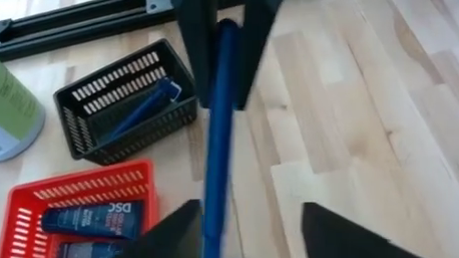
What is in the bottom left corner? It is a red basket with dark blue items in it.
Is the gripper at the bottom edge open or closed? Open
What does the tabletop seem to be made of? Wood
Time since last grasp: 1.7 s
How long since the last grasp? 1.7 s
how should u move the fingers to reach the red basket @ (80, 237) (side, height, depth)
(in metres) left: 0.163, down: 0.144, forward: 0.201
